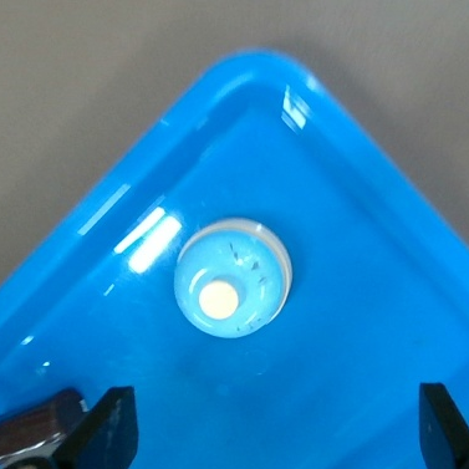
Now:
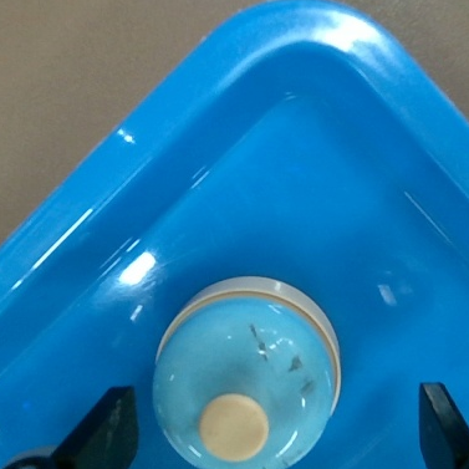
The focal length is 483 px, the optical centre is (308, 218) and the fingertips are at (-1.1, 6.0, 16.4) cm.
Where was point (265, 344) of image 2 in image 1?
[238, 255]
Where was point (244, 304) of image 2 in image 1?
[228, 232]
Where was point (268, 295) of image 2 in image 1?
[243, 229]
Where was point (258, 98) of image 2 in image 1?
[235, 111]
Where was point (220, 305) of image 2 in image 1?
[214, 233]
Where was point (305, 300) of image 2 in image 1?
[266, 232]
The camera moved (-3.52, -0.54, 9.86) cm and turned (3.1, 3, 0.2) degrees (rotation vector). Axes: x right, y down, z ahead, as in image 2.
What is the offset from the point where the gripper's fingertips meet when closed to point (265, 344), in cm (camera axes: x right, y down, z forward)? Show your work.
Match in image 1: (238, 255)
Lens distortion: small
Without the rotation = (238, 255) rotated by (-3.1, -3, -0.2) degrees = (212, 282)
Parallax in y = 282 - 344 = -62 px
Pixels from centre = 282 - 218 = 64 px
Depth = (focal length × move down - pixels from centre × move ahead) / parallax = (483 × (-0.54) - 64 × 9.86) / (-62) = (-260.82 - 631.04) / (-62) = -891.86 / (-62) = 14.4 cm
Right of the camera = (x - centre x) × depth / focal length = (265 - 308) × 14.4 / 483 = -1.3 cm
Down from the camera = (y - centre y) × depth / focal length = (344 - 218) × 14.4 / 483 = 3.8 cm
From the fingertips = (right, down, depth) - fingertips = (-1.3, 3.8, 14.4) - (-1.1, 6.0, 16.4) = (-0.2, -2.2, -2.0) cm
Is that point where the fingertips would close? no
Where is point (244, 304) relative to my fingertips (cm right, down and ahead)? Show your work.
Match in image 1: (228, 232)
Lens distortion: small
Without the rotation = (228, 232) rotated by (-3.1, -3, -0.2) degrees = (202, 259)
Parallax in y = 259 - 304 = -45 px
Pixels from centre = 259 - 218 = 41 px
Depth = (focal length × move down - pixels from centre × move ahead) / parallax = (483 × (-0.54) - 41 × 9.86) / (-45) = (-260.82 - 404.26) / (-45) = -665.08 / (-45) = 14.8 cm
Right of the camera = (x - centre x) × depth / focal length = (244 - 308) × 14.8 / 483 = -2.0 cm
Down from the camera = (y - centre y) × depth / focal length = (304 - 218) × 14.8 / 483 = 2.6 cm
From the fingertips = (right, down, depth) - fingertips = (-2.0, 2.6, 14.8) - (-1.1, 6.0, 16.4) = (-0.9, -3.4, -1.6) cm
Is that point where the fingertips would close? no
